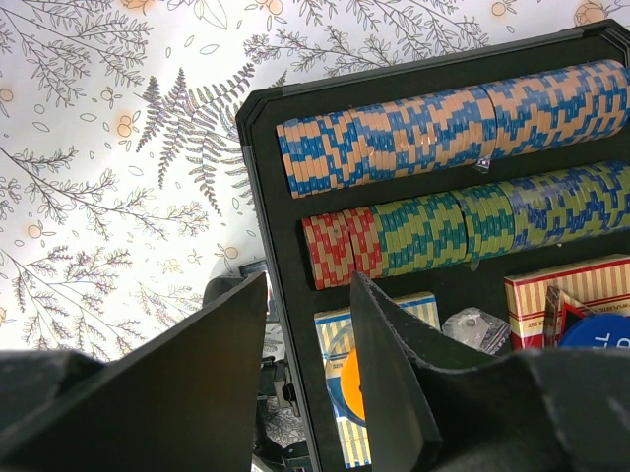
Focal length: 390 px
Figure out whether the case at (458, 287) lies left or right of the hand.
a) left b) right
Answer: b) right
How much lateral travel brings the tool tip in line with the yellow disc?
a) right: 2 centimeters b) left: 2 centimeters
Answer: a) right: 2 centimeters
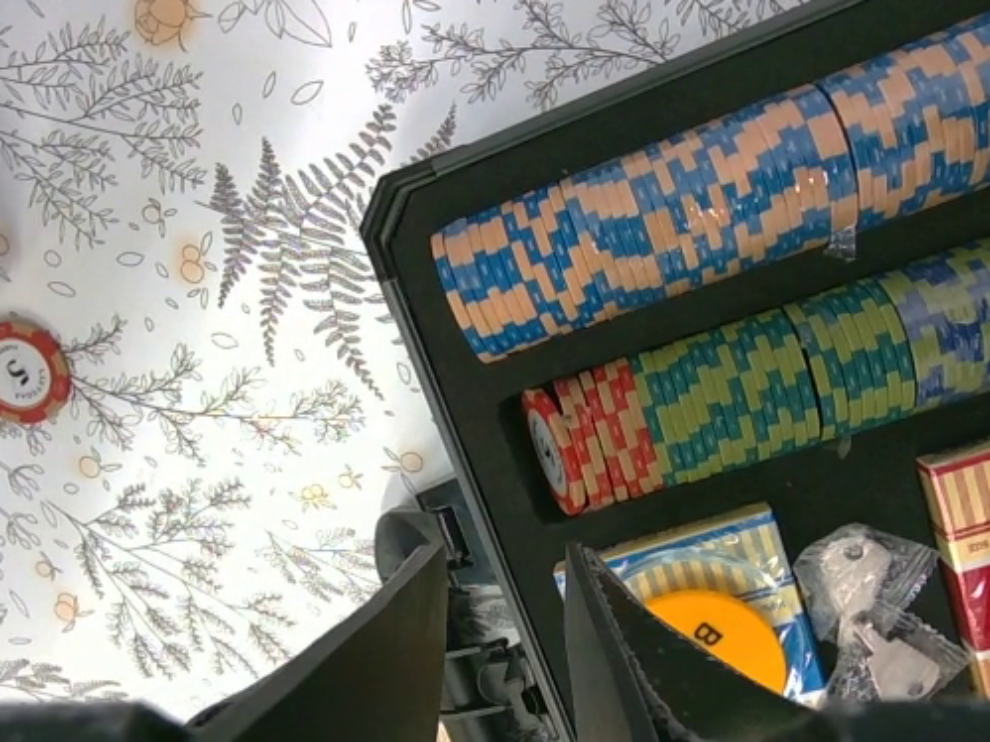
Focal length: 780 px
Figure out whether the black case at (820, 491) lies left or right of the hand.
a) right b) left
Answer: a) right
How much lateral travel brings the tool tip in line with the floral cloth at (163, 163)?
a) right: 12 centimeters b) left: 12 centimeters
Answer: b) left: 12 centimeters
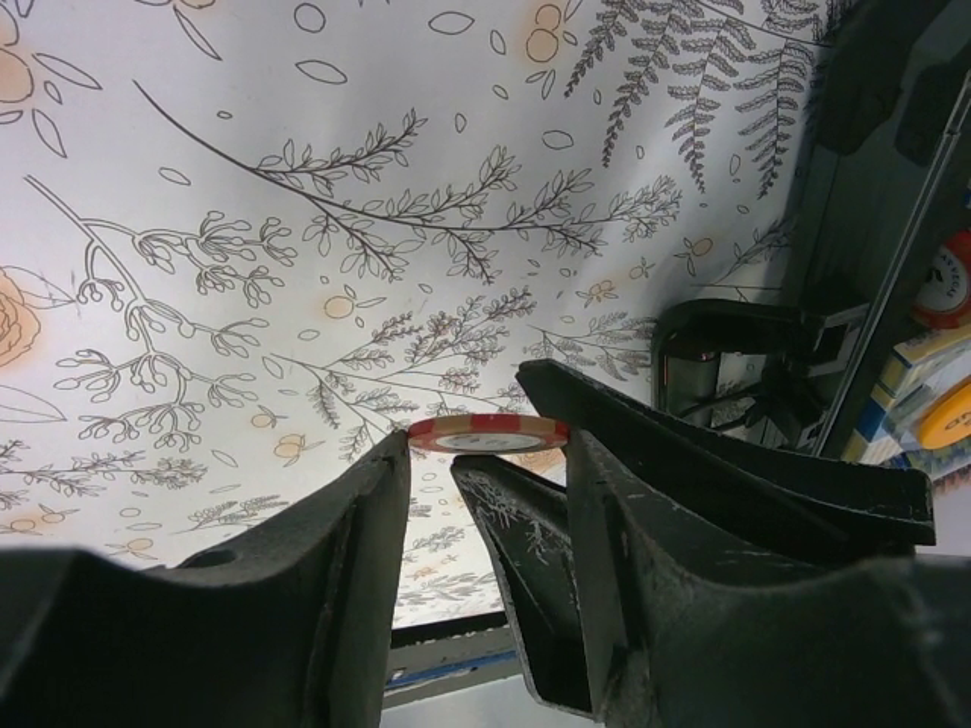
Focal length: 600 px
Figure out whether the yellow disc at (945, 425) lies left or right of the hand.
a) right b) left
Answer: a) right
